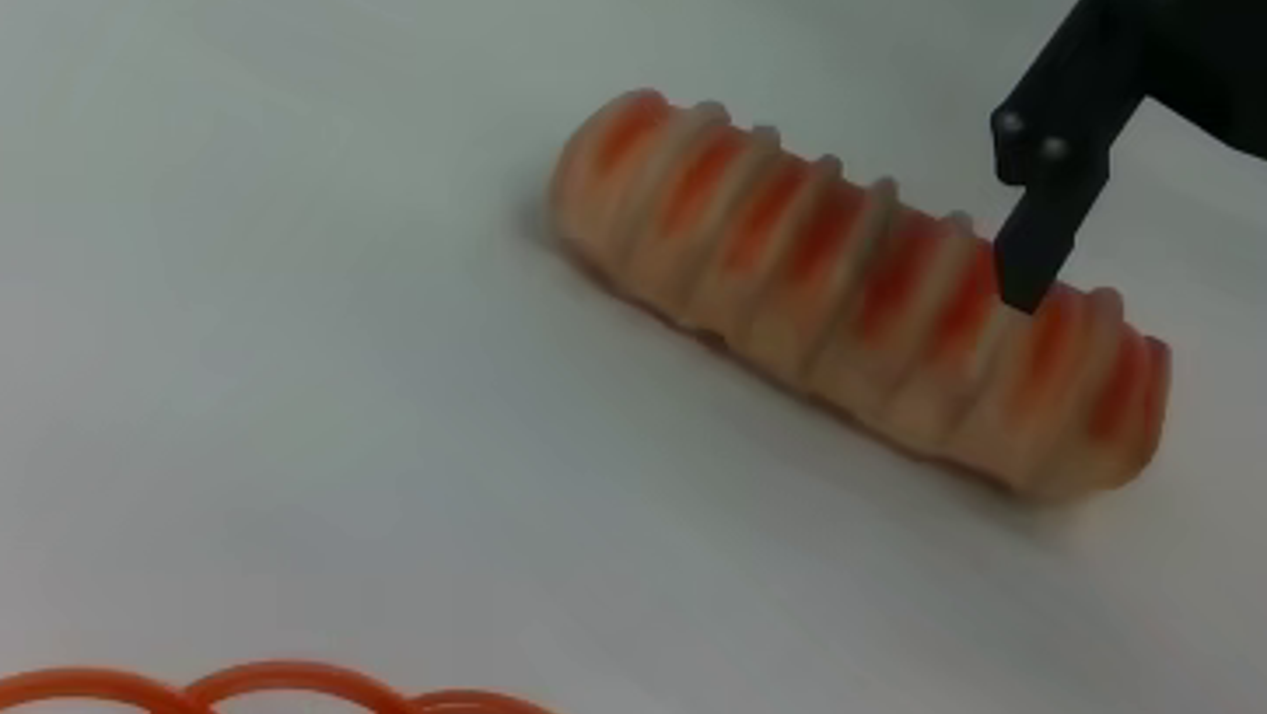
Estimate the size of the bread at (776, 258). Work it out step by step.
Physical size: about 13.9 cm
Endpoints: (561, 153), (1155, 443)
Size in pixels = sqrt((1155 - 561)^2 + (443 - 153)^2) = 661 px
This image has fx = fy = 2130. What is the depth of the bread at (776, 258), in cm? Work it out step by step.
Depth = focal length * physical size / size in pixels = 2130 * 13.9 / 661 = 44.8 cm
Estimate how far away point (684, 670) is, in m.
0.38
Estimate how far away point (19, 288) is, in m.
0.42
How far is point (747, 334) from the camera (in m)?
0.46
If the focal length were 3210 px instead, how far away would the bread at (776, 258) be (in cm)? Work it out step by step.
Depth = focal length * physical size / size in pixels = 3210 * 13.9 / 661 = 67.5 cm
